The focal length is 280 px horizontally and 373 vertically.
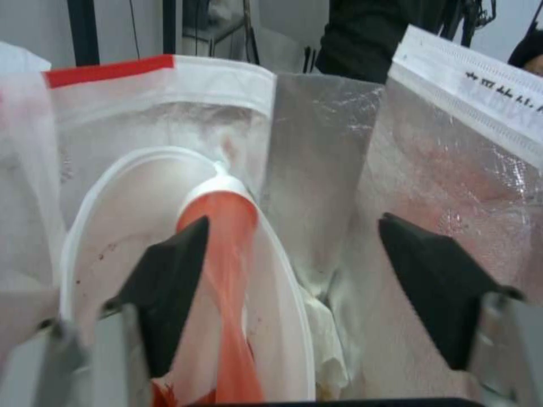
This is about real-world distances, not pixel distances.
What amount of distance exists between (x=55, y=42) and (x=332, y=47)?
29.12 inches

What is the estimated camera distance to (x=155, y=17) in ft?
3.420

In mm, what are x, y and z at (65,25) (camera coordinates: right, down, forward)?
(-550, -354, 721)

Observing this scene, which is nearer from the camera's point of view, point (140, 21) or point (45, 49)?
point (45, 49)

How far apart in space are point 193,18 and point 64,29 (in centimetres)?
89.4

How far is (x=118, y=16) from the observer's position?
0.853m

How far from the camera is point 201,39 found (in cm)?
159.5

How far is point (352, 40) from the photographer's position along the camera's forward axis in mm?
762

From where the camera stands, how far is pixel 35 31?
652 mm

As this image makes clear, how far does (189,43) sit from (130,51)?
0.630 m

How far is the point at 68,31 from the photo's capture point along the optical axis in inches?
28.87

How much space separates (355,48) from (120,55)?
74.3 cm

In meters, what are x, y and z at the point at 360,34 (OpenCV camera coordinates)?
(0.235, -0.345, 0.745)

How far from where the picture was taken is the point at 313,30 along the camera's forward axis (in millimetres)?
1380

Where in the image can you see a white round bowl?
[113,242]

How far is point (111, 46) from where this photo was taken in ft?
2.828
